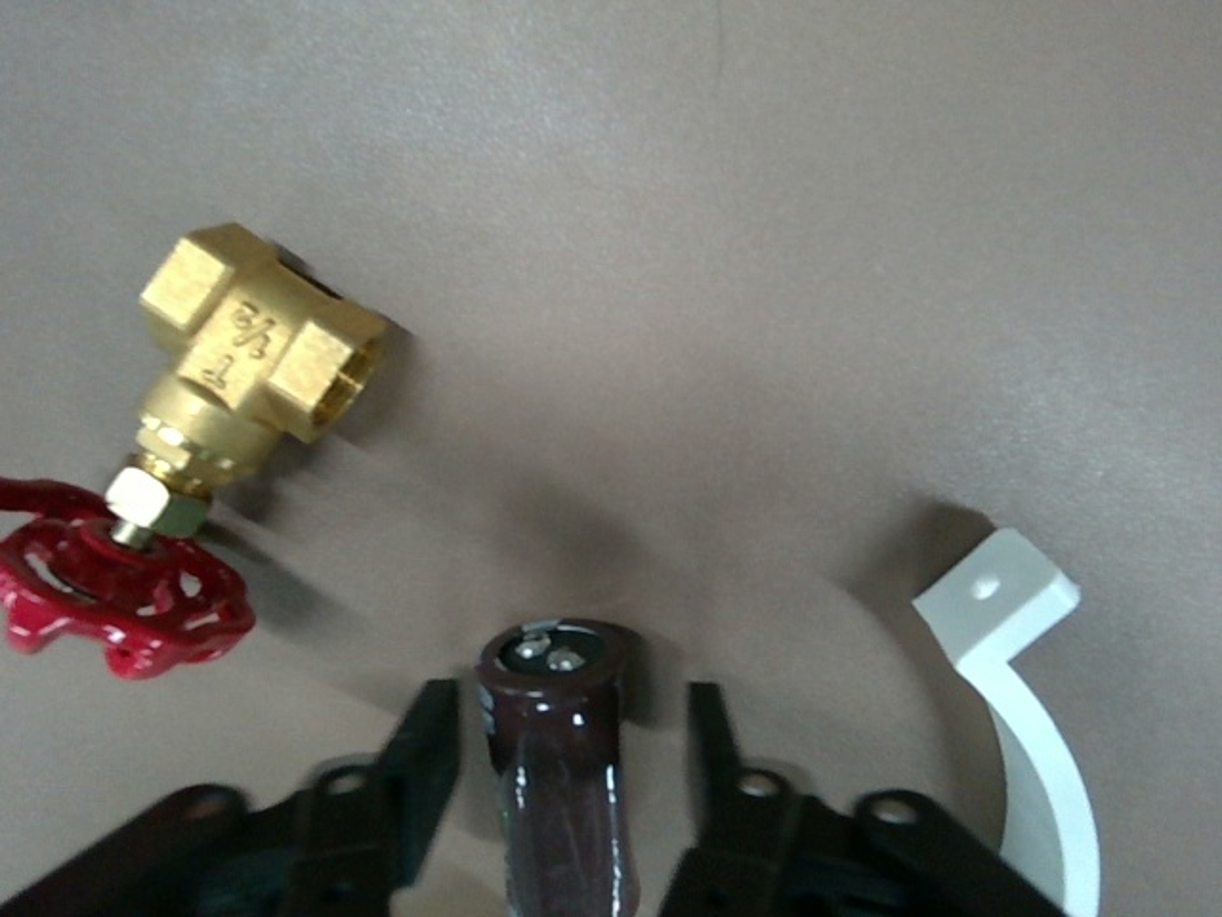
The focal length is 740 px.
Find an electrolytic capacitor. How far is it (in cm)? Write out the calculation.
Pixel: (552, 753)
Endpoints: (495, 770), (621, 767)
Span in the image = sqrt((621 - 495)^2 + (770 - 767)^2) = 126 px
True span: about 2.5 cm
Distance from the camera = focal length * true span / span in the image = 740 * 2.5 / 126 = 14.7 cm
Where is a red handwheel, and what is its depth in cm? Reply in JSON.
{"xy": [83, 560], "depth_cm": 12.7}
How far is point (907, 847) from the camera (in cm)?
9.9
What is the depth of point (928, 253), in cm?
14.1
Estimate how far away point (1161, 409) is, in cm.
14.7
